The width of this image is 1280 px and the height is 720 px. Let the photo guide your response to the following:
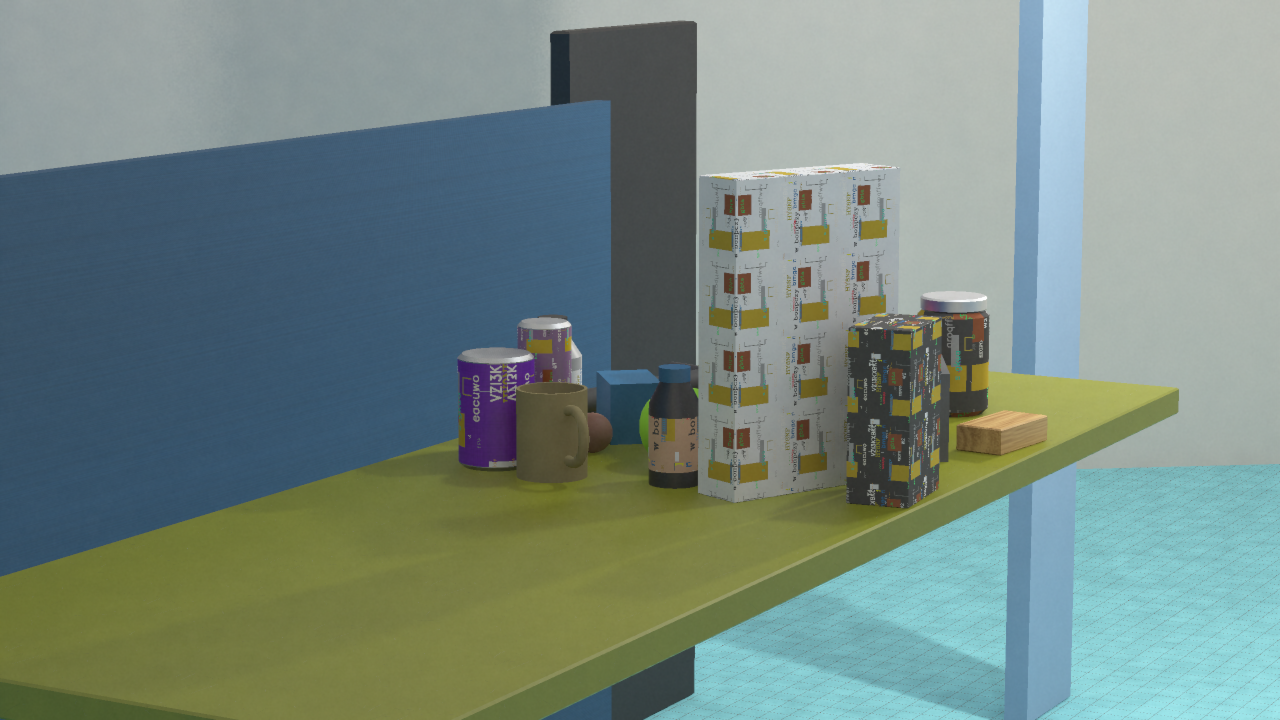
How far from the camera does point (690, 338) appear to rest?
463.0 cm

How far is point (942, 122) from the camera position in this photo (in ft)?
21.070

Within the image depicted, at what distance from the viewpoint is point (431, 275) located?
3.207 m

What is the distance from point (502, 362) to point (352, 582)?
0.467 m

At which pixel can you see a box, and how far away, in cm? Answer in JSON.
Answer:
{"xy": [786, 319], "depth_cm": 260.9}

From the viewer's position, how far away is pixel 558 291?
3.454m

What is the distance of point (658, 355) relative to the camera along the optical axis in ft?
14.894

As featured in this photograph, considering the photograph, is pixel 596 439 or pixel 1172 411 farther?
pixel 1172 411

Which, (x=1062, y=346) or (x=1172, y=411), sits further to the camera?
(x=1062, y=346)

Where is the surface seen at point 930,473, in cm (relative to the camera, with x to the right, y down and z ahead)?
(26.8, 10.5, 263.6)

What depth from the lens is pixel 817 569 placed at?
2.408 metres

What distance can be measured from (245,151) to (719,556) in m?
0.777

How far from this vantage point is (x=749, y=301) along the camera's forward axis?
2580 millimetres

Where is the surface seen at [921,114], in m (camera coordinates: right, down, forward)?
(0.632, -0.551, 6.413)

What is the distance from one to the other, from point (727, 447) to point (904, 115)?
389.3cm

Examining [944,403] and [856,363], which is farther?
[944,403]

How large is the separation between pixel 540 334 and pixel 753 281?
0.284 meters

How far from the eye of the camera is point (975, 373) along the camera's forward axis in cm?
301.8
